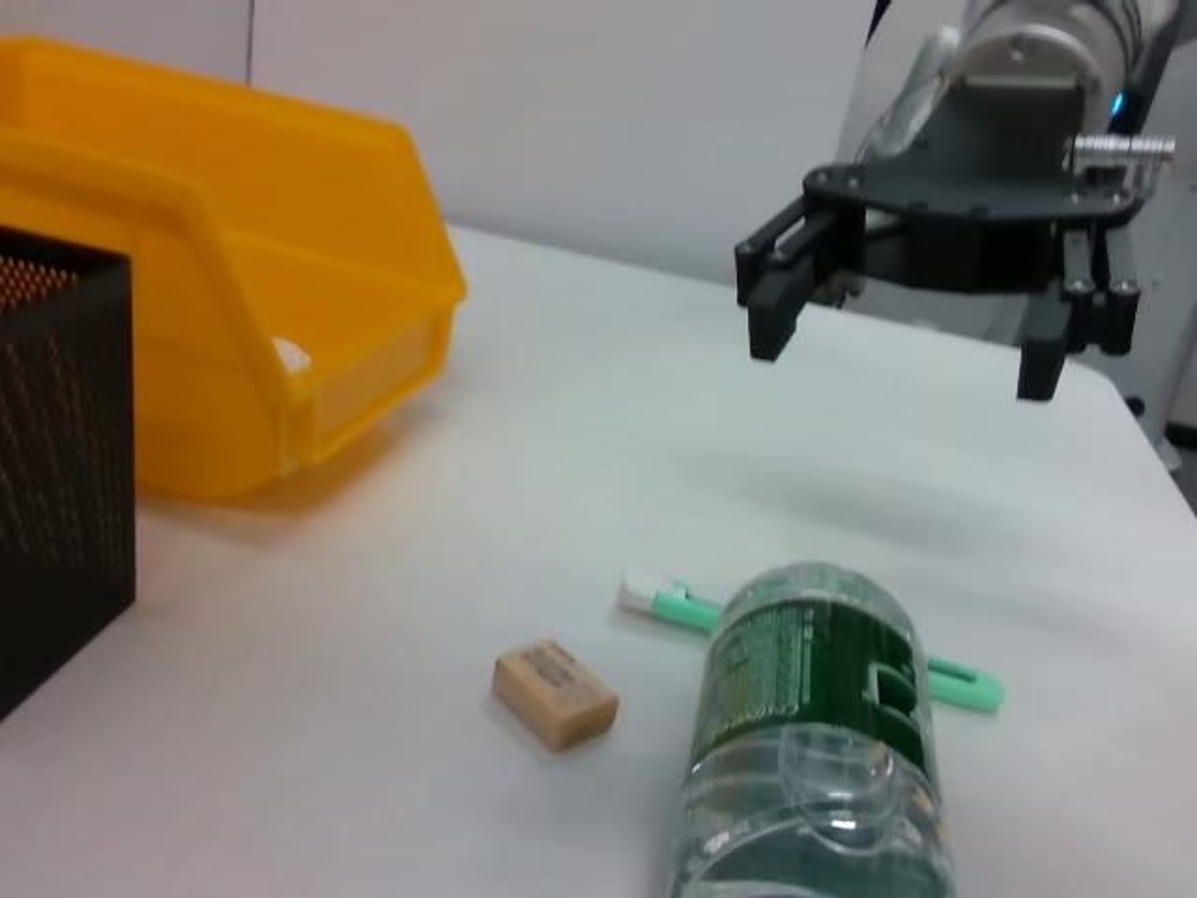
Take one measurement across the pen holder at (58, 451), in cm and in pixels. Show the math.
Physical span ~ 11.4 cm
Edges: (68, 244), (68, 661)
Apparent span = 661 - 244 = 417 px
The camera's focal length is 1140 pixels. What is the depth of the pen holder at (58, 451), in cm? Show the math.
Distance from the camera = focal length * physical span / apparent span = 1140 * 11.4 / 417 = 31.2 cm
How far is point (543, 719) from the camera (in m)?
0.32
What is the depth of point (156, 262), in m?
0.36
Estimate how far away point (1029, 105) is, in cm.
38.6
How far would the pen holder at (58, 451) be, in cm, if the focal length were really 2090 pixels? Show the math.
Distance from the camera = focal length * physical span / apparent span = 2090 * 11.4 / 417 = 57.1 cm
